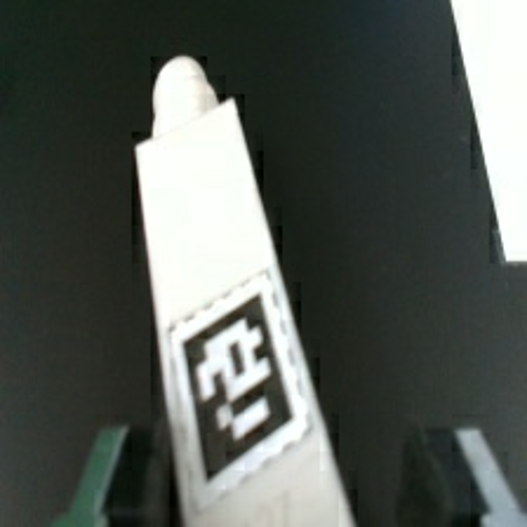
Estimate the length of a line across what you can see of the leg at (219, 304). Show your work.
Physical size ≈ 3.1 cm
Edges: (155, 322), (282, 287)
Size in the image = √((282 − 155)² + (322 − 287)²) = 132 px
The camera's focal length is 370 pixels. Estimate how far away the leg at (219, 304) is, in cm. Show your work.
Depth = focal length × physical size / size in the image = 370 × 3.1 / 132 = 8.7 cm
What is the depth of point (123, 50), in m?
0.18
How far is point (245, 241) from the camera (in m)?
0.10
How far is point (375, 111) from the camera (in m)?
0.15
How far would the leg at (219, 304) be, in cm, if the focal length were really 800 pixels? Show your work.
Depth = focal length × physical size / size in the image = 800 × 3.1 / 132 = 18.8 cm
